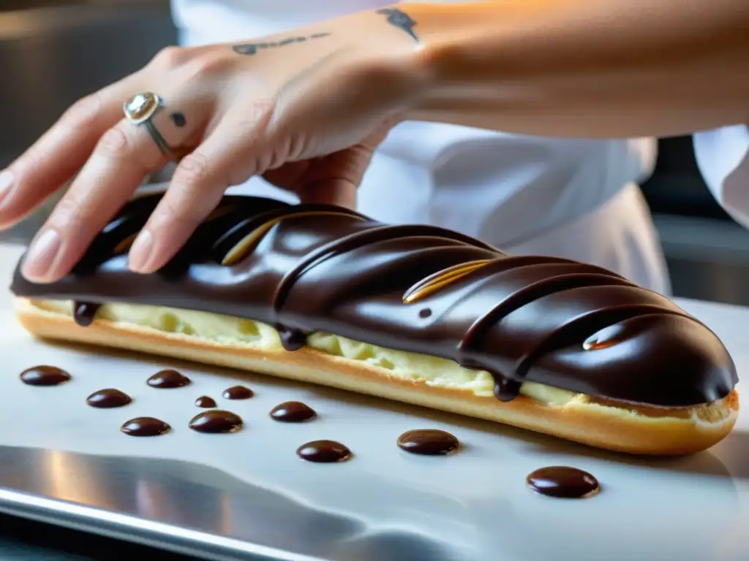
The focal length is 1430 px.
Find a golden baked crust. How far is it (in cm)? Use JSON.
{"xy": [415, 393], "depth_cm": 46.2}
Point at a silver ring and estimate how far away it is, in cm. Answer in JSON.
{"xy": [145, 116], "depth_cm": 51.4}
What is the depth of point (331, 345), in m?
0.480
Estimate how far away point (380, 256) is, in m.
0.470
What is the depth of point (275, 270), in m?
0.484
